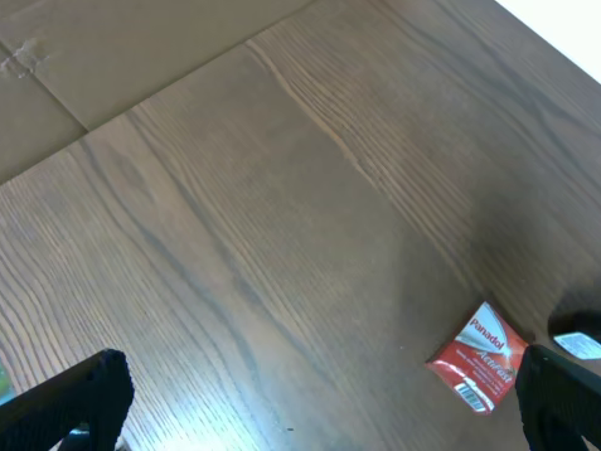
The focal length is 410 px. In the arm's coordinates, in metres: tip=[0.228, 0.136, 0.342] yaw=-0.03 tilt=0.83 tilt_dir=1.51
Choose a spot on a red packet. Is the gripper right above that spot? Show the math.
Red packet: pixel (478, 363)
Spot straight below the gripper: (302, 381)
Offset right in the picture ≈ 0.170 m
Offset up in the picture ≈ 0.016 m
Picture right, in the arm's axes = (cos(yaw), sin(yaw)) = (cos(-0.03), sin(-0.03)) = (1.000, -0.030)
Picture up, in the arm's axes = (-sin(yaw), cos(yaw)) = (0.030, 1.000)
Move = offset right · picture right + offset up · picture up = 0.170 · (1.000, -0.030) + 0.016 · (0.030, 1.000) = (0.170, 0.011) m
Target = tip + move = (0.228, 0.136) + (0.170, 0.011) = (0.398, 0.147) m
Distance to move = √(0.170² + 0.011²) = 0.170 m
Lined up (within 0.02 m)? 0.170 ≥ 0.02, so no
